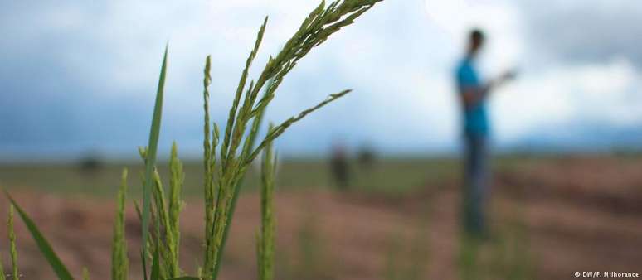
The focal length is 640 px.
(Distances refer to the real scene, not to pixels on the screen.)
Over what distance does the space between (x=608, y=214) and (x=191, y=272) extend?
8520 millimetres

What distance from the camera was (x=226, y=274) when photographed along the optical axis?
11.7ft

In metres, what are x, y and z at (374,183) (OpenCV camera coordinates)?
(1.42, 1.16, 16.91)

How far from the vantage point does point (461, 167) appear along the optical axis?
642 cm

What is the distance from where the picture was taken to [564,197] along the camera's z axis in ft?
35.6

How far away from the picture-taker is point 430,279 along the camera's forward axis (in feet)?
15.1

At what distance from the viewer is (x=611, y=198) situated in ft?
34.5

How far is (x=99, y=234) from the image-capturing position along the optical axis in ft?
15.8

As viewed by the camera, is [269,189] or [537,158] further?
[537,158]

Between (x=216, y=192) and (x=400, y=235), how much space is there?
286 centimetres

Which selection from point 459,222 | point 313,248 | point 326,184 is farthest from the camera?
point 326,184

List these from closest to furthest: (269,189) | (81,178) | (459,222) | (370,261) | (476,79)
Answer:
1. (269,189)
2. (370,261)
3. (476,79)
4. (459,222)
5. (81,178)

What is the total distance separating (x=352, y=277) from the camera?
417cm

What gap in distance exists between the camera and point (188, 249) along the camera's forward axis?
12.8ft

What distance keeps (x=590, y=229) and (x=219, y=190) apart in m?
8.43

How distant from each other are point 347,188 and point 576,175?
4.45 meters

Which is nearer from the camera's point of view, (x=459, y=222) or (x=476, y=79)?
(x=476, y=79)

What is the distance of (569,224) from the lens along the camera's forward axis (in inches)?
331

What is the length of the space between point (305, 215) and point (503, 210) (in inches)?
202

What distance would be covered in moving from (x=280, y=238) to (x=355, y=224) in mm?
1753

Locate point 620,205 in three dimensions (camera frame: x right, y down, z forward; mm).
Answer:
(4815, 1049, 10242)

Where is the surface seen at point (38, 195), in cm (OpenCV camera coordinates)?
(-293, 57, 659)

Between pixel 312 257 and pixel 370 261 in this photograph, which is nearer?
pixel 312 257
